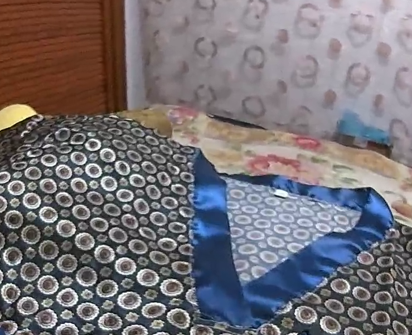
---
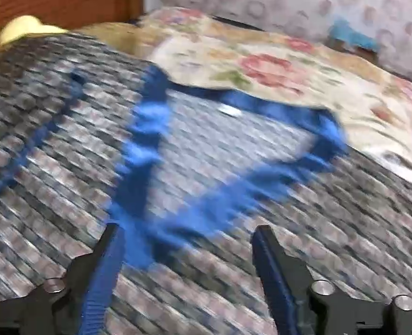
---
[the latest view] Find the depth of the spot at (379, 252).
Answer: 0.7 feet
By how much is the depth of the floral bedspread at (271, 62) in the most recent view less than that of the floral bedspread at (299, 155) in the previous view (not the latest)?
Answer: 0.7 feet
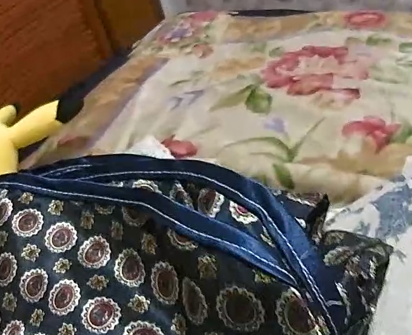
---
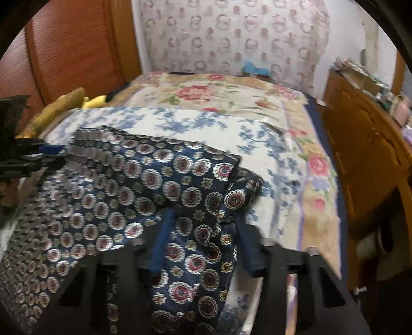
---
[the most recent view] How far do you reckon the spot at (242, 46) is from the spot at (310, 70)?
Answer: 2.7 feet
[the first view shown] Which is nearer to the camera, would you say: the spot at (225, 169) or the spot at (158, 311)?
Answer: the spot at (158, 311)
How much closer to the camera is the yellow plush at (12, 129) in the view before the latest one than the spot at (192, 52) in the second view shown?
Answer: 1.2 feet
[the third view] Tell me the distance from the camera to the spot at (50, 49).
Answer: 3.7 feet
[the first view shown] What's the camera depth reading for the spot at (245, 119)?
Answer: 7.3 feet
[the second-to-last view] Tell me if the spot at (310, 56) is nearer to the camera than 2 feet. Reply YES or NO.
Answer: NO
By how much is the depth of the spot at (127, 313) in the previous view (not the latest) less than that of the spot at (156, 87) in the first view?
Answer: 7.3 feet
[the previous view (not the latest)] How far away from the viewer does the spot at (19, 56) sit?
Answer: 3.4 feet
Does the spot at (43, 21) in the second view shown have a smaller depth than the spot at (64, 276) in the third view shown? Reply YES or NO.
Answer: NO
